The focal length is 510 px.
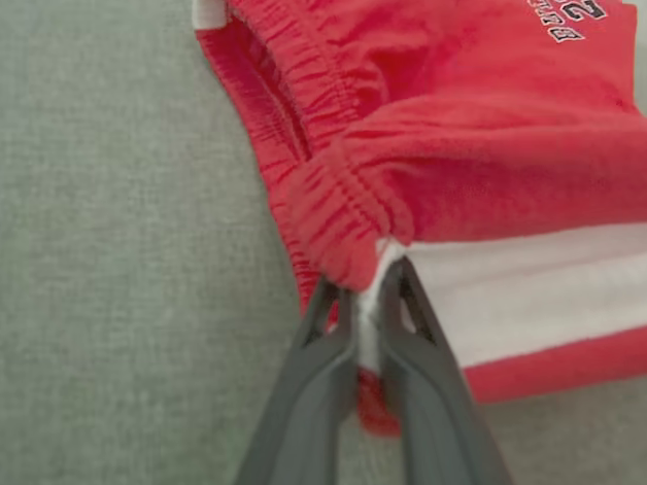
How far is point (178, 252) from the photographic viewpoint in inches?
5.70

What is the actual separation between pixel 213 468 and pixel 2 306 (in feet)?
0.20

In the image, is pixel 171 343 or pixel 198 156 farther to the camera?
pixel 198 156

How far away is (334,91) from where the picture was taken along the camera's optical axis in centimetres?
15.1

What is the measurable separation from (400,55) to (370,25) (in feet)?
0.05

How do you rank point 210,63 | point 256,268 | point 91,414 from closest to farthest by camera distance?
point 91,414
point 256,268
point 210,63

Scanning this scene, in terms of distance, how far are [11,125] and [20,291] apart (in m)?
0.06

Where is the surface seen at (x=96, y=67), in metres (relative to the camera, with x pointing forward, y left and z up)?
(0.178, 0.081, 0.062)

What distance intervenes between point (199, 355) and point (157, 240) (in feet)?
0.12

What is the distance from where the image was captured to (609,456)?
0.15 metres

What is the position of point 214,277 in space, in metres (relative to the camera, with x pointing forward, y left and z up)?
(0.144, 0.030, -0.009)

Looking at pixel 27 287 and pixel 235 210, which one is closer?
pixel 27 287

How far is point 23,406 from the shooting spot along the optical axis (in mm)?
115

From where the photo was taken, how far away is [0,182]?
142mm

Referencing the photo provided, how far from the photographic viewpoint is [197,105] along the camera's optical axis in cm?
18.0

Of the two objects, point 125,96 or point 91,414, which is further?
point 125,96

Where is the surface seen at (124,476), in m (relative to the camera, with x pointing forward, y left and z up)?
(0.114, 0.042, -0.049)

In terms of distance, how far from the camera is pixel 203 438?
4.80 inches

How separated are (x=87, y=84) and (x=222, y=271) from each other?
0.09m

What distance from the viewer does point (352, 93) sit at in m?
0.15

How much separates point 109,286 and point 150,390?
29 mm

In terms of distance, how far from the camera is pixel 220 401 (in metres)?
0.13

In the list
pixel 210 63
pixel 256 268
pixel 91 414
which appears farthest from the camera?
pixel 210 63
